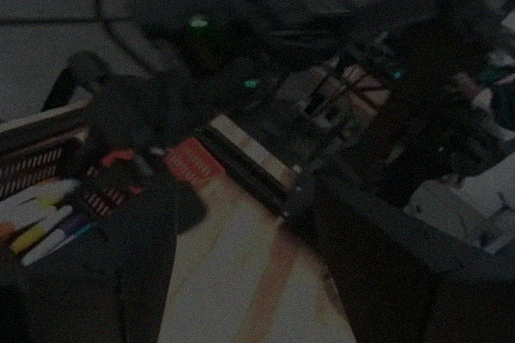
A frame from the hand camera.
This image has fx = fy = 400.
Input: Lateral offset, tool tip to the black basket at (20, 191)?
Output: 0.213 m to the left
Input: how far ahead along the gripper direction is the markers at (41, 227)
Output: approx. 0.232 m
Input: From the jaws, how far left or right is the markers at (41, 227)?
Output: 0.179 m to the left
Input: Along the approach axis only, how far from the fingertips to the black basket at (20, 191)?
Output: approx. 0.269 m
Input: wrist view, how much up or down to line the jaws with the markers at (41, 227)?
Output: 0.169 m down
